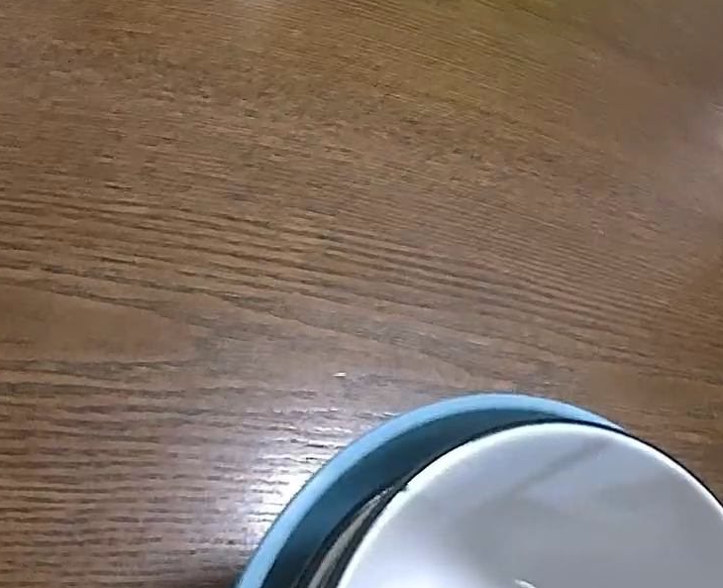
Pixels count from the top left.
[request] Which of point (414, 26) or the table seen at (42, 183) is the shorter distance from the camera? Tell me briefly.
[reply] The nearer one is the table seen at (42, 183).
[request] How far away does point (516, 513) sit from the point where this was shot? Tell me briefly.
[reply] 6.4 inches from the camera.
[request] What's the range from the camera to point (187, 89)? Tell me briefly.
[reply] That's 10.7 inches.
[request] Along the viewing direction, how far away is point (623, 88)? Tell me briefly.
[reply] 17.0 inches from the camera.
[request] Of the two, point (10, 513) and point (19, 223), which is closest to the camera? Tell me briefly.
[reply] Pretty sure it's point (10, 513).
